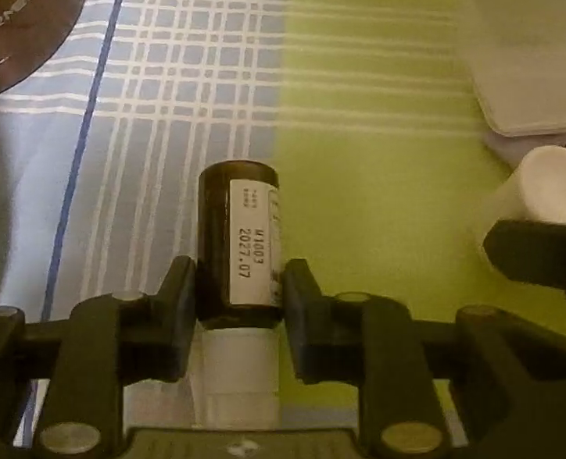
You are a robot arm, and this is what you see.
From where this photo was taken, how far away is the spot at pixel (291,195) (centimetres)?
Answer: About 20.0 centimetres from the camera.
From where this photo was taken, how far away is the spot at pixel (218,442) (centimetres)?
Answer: About 6.6 centimetres from the camera.
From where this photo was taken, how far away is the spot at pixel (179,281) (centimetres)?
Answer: About 13.3 centimetres from the camera.
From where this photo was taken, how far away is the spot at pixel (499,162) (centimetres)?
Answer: About 20.5 centimetres from the camera.
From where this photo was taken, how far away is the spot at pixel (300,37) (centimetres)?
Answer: About 22.1 centimetres from the camera.
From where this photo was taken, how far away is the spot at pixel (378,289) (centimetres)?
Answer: About 18.9 centimetres from the camera.
